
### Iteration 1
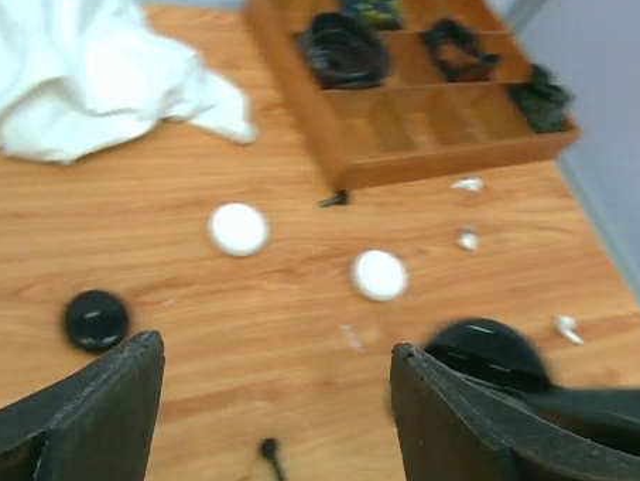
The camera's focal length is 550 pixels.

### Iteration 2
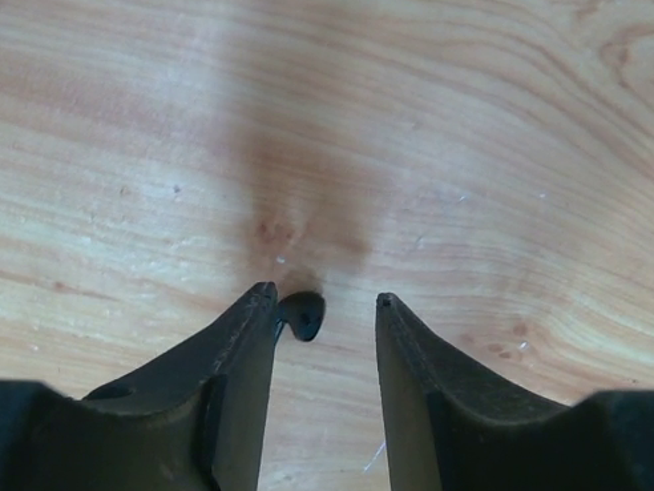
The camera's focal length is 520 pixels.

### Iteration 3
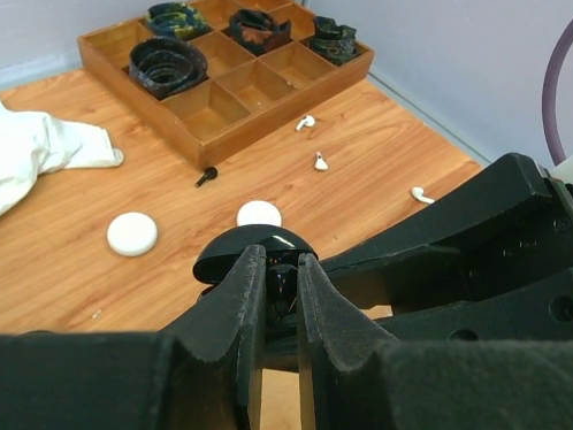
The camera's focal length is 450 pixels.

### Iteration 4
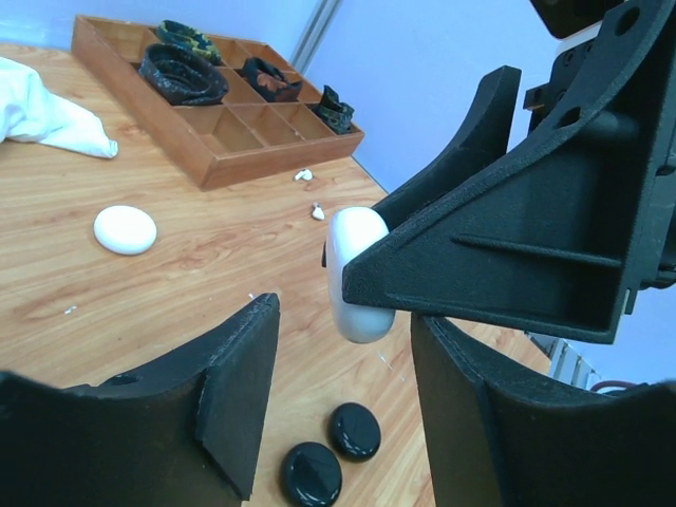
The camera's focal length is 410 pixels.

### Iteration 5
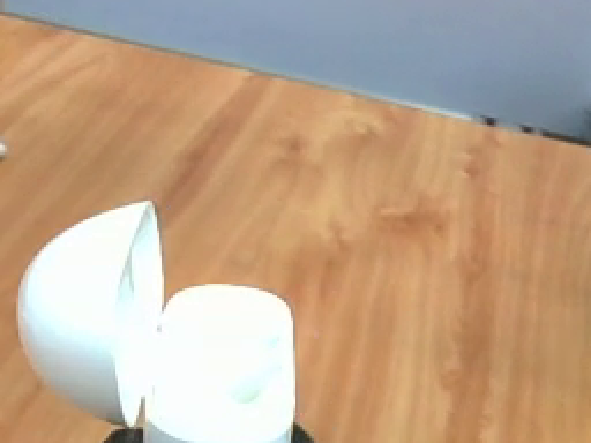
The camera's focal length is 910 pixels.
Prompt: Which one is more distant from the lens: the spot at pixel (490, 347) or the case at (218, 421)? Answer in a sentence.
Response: Between the spot at pixel (490, 347) and the case at (218, 421), the more distant from the lens is the spot at pixel (490, 347).

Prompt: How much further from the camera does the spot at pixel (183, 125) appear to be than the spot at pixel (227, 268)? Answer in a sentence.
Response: Taking the spot at pixel (227, 268) as the reference, the spot at pixel (183, 125) is farther away by 13 centimetres.

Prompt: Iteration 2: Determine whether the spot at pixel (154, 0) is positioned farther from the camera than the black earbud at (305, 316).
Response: No

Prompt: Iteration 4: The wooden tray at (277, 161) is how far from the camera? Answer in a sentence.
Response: The camera is separated from the wooden tray at (277, 161) by 54 centimetres.

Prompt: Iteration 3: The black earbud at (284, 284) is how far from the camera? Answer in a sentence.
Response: In camera coordinates, the black earbud at (284, 284) has a depth of 16 centimetres.

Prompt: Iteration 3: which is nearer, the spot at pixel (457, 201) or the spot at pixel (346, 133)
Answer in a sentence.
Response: Of the spot at pixel (457, 201) and the spot at pixel (346, 133), the shallower in depth is the spot at pixel (457, 201).

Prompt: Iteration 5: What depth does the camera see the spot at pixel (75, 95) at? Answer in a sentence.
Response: The estimated depth of the spot at pixel (75, 95) from the camera is 64 centimetres.

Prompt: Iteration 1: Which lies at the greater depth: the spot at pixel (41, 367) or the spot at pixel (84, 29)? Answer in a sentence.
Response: Of the spot at pixel (41, 367) and the spot at pixel (84, 29), the one with the larger depth is the spot at pixel (84, 29).

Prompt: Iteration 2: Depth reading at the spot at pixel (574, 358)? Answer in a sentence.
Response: The photo places the spot at pixel (574, 358) at a depth of 19 centimetres.

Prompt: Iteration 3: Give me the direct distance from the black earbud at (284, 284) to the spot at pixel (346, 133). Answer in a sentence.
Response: The black earbud at (284, 284) and the spot at pixel (346, 133) sit about 51 centimetres from each other.

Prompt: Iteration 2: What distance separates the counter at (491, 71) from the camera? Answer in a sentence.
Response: The distance between the lens and the counter at (491, 71) is 14 centimetres.

